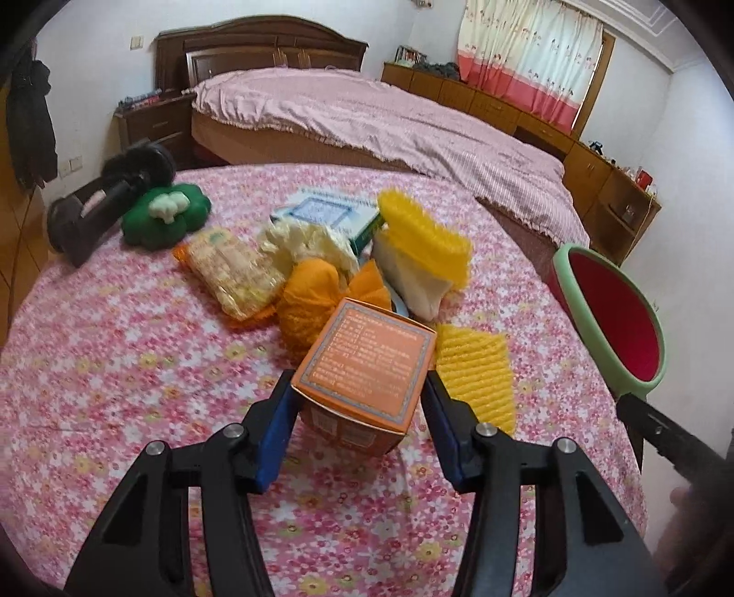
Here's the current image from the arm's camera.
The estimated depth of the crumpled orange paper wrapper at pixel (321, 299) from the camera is 15.7 centimetres.
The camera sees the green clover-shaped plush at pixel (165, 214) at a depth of 18.2 centimetres.
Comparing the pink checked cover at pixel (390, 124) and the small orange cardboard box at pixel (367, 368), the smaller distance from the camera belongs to the small orange cardboard box.
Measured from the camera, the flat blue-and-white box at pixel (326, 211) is 21.4 centimetres away.
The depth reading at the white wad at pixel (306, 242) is 17.4 centimetres.
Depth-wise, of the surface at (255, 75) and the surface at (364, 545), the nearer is the surface at (364, 545).
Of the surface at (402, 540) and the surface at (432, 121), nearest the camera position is the surface at (402, 540).
